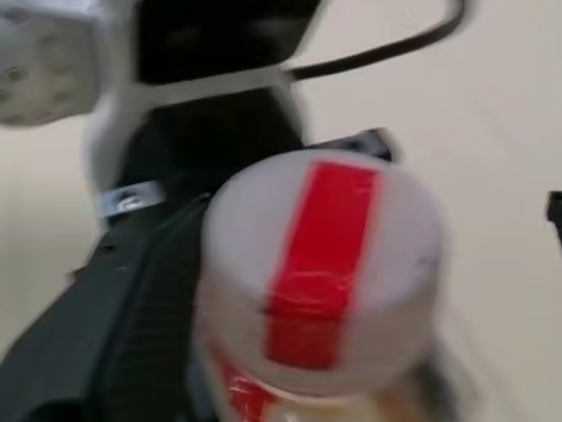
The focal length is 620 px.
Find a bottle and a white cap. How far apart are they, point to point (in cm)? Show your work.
Bottle: at (339, 394), depth ~ 9.2 cm
White cap: at (319, 295), depth ~ 8.3 cm
Difference across the image ~ 1.7 cm
Depth difference = 9.2 - 8.3 = 0.9 cm
Straight-line distance = sqrt(difference across the image**2 + depth difference**2) = sqrt(1.7**2 + 0.9**2) = 1.9 cm
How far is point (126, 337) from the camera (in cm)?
6.5
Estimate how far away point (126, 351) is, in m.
0.064
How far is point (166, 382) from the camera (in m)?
0.077
